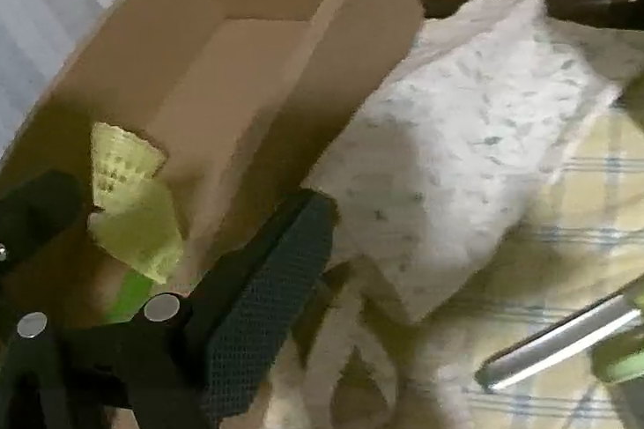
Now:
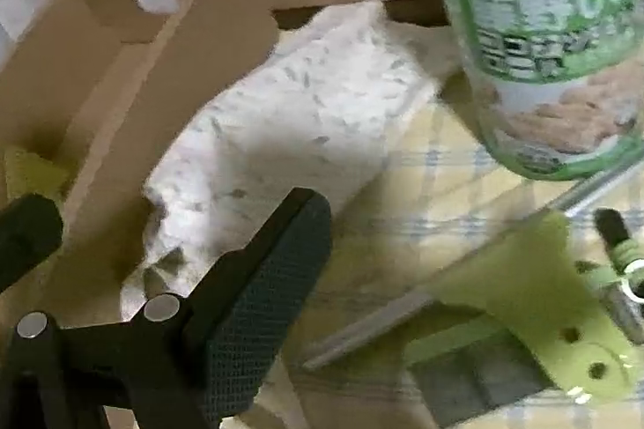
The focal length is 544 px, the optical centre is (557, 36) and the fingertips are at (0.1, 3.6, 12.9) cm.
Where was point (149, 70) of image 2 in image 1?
[311, 50]
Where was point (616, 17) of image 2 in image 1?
out of view
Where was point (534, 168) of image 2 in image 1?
out of view
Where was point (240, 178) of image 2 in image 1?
[416, 180]
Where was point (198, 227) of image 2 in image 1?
[377, 235]
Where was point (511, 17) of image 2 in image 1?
out of view
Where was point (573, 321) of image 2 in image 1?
out of view
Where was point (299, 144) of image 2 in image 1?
[471, 144]
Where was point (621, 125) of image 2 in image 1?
out of view
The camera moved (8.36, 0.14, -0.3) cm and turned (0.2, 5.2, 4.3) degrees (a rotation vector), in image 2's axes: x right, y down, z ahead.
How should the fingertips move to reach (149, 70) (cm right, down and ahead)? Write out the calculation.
Match in image 1: (311, 50)
Lens distortion: too large to triangulate
Estimated depth ≈ 24.1 cm
Right of the camera ≈ -22.8 cm
Down from the camera ≈ 1.9 cm
From the fingertips = (right, down, depth) - fingertips = (-22.8, 1.9, 24.1) - (0.1, 3.6, 12.9) = (-22.9, -1.7, 11.2) cm
Is that point where the fingertips would close? no
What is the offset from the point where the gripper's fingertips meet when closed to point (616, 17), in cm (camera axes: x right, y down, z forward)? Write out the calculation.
Match in image 1: out of view, so can't triangulate
Estimated depth ≈ 23.1 cm
Right of the camera = (x - centre x) · depth / focal length = (616 - 557) · 23.1 / 544 = 2.5 cm
Down from the camera = (y - centre y) · depth / focal length = (17 - 36) · 23.1 / 544 = -0.8 cm
From the fingertips = (right, down, depth) - fingertips = (2.5, -0.8, 23.1) - (0.1, 3.6, 12.9) = (2.4, -4.4, 10.2) cm
Is that point where the fingertips would close? no
